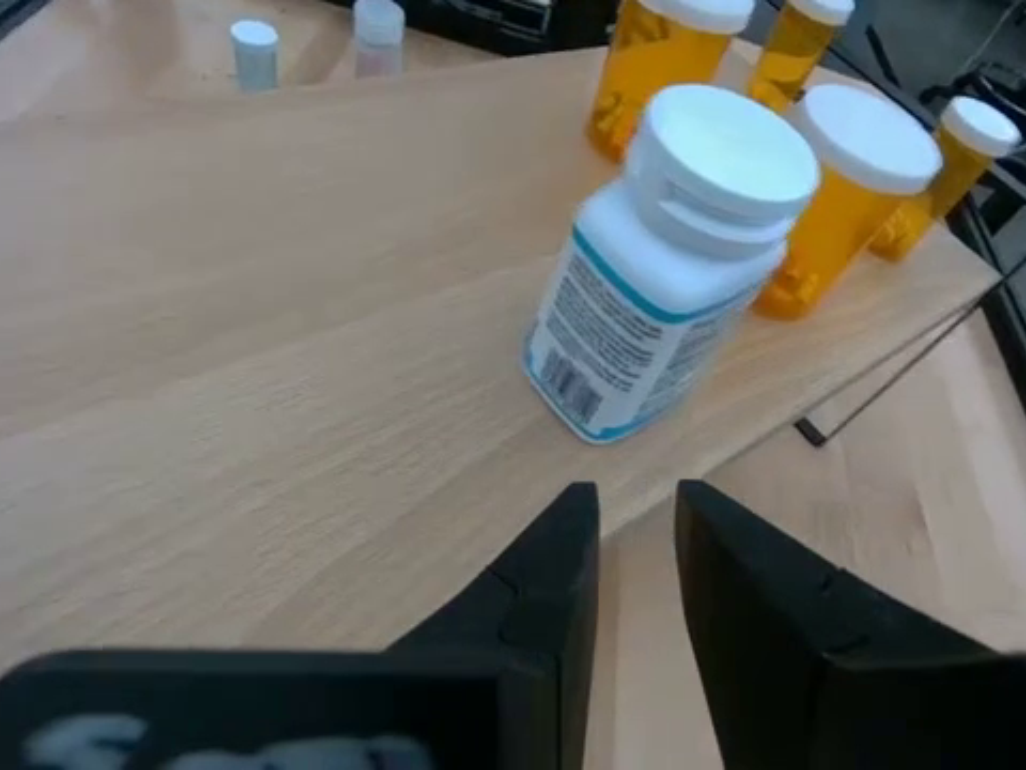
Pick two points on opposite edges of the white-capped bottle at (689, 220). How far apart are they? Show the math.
Physical size ≈ 9.0 cm
Edges: (560, 416), (764, 107)
Size in pixels = √((764 − 560)² + (416 − 107)²) = 370 px
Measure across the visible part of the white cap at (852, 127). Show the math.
Physical size ≈ 4.4 cm
Edges: (804, 96), (931, 180)
Size in pixels = √((931 − 804)² + (180 − 96)²) = 152 px
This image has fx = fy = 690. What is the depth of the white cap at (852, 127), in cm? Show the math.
Depth = focal length × physical size ÷ size in pixels = 690 × 4.4 ÷ 152 = 20.0 cm
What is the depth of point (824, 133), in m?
0.194
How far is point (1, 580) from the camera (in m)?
0.132
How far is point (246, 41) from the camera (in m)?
0.396
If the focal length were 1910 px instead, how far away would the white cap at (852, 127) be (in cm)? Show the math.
Depth = focal length × physical size ÷ size in pixels = 1910 × 4.4 ÷ 152 = 55.3 cm
